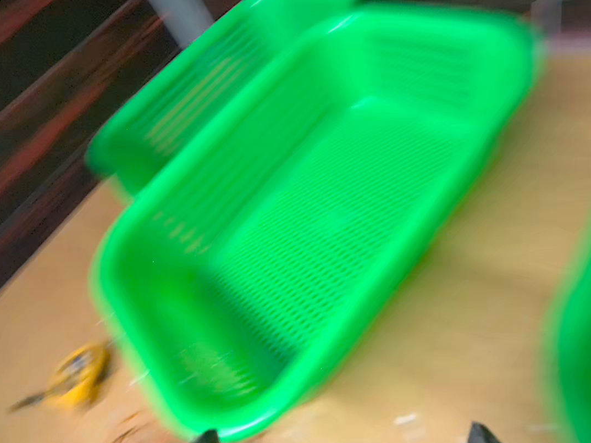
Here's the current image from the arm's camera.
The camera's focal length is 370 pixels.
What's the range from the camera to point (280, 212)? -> approx. 43.0 centimetres
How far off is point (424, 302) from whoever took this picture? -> approx. 29.4 centimetres
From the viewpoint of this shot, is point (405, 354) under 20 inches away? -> yep
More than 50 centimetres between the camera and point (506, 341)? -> nope
